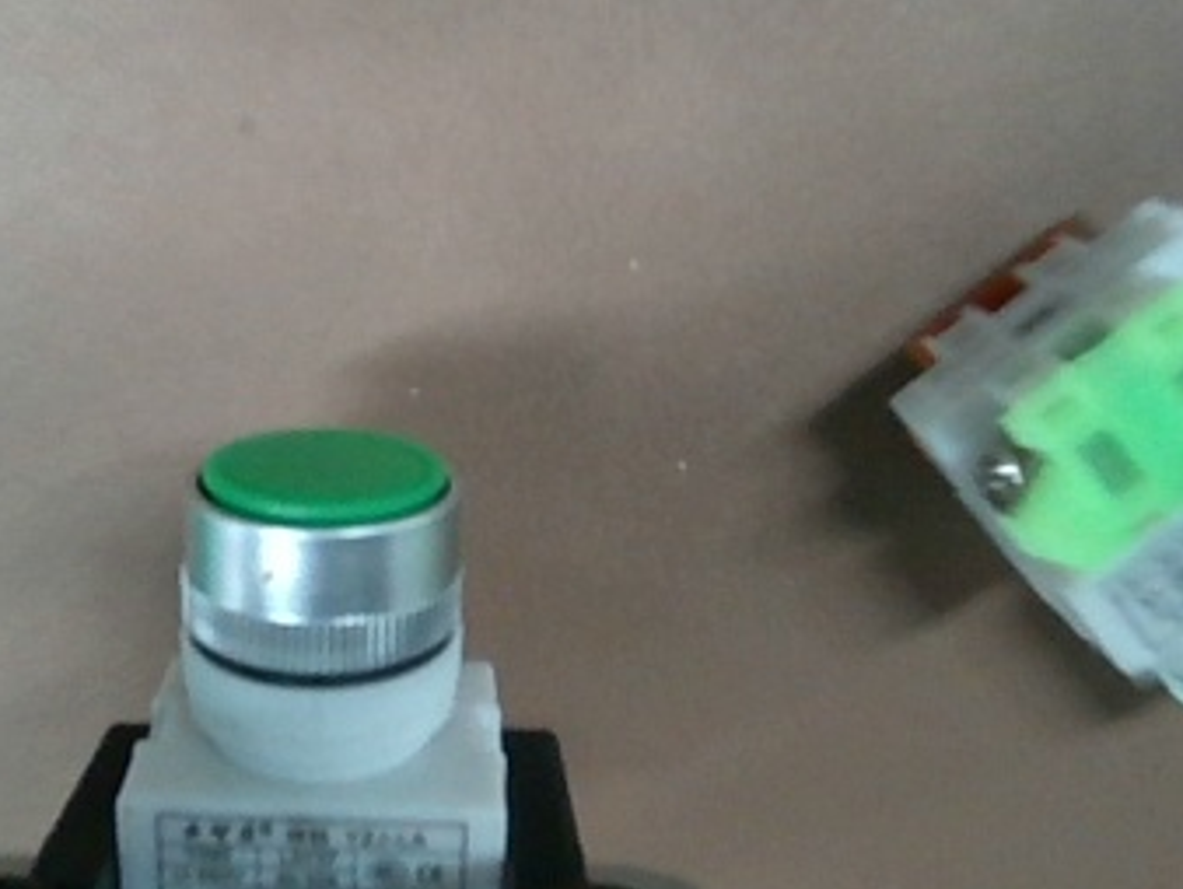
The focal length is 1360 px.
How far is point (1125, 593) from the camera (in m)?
0.145
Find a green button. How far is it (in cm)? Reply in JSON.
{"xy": [320, 481], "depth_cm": 13.2}
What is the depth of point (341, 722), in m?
0.128
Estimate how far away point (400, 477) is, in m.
0.134
